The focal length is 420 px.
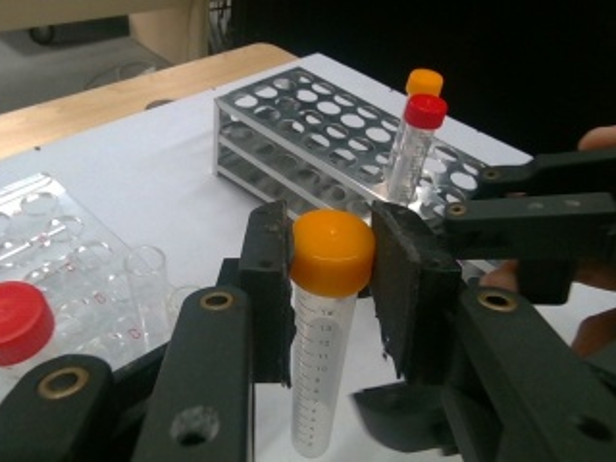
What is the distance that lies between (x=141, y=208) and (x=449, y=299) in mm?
287

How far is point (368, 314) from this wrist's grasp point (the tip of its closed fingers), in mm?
187

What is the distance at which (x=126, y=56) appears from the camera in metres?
1.96

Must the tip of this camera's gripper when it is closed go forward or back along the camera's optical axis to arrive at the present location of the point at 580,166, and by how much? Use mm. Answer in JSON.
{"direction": "forward", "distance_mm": 36}

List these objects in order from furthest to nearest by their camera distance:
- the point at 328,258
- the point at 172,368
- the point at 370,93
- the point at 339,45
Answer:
1. the point at 339,45
2. the point at 370,93
3. the point at 328,258
4. the point at 172,368

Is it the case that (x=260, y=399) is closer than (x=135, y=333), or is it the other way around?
(x=135, y=333)

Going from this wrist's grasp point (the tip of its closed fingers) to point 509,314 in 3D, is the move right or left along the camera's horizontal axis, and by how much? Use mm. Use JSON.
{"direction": "right", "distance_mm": 28}

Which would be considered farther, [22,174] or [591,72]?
[591,72]

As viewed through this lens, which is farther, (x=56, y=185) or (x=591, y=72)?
(x=591, y=72)

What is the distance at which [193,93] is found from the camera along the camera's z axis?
0.50 m

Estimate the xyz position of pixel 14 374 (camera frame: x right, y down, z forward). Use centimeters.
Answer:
(-8.2, 4.0, 11.2)

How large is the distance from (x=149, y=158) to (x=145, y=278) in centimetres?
24.0

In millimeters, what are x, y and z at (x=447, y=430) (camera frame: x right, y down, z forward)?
(35, 50, 105)

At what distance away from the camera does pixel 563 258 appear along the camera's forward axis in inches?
5.61

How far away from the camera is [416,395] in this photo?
0.340 feet

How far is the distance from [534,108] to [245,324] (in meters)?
1.06

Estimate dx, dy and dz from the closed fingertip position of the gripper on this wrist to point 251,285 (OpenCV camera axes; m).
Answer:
(-0.014, 0.008, -0.036)

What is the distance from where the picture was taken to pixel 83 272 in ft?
0.61

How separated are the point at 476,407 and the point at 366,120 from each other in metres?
0.28

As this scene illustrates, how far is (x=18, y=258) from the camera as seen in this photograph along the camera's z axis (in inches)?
7.27

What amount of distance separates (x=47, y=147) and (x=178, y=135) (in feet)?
0.37

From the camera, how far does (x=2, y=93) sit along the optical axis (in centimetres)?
158.3

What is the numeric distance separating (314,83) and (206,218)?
148mm

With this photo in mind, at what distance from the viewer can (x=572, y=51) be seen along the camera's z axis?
2.797 feet

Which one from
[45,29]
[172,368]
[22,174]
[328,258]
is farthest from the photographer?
[45,29]

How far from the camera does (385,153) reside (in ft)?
0.97

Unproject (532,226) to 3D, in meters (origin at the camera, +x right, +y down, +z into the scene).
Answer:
(0.072, -0.002, 0.138)
